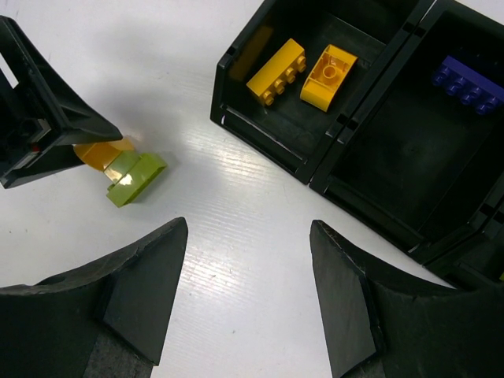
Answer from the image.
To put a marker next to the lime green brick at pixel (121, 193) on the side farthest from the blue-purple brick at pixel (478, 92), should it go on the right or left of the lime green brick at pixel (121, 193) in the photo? left
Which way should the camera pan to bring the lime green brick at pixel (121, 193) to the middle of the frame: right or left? left
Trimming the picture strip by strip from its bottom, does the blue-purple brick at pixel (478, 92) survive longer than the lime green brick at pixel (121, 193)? yes
